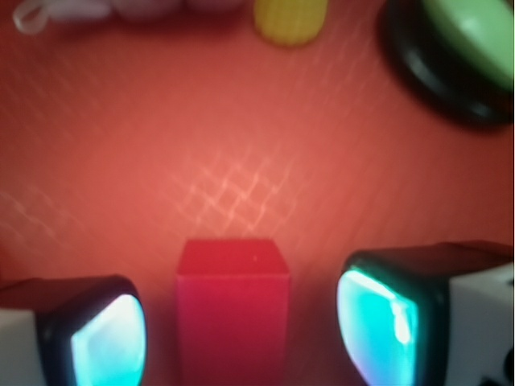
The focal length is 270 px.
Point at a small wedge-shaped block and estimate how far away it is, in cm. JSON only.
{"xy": [232, 310], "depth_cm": 6.6}
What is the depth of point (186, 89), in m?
0.11
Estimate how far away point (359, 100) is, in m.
0.11
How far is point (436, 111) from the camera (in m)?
0.11
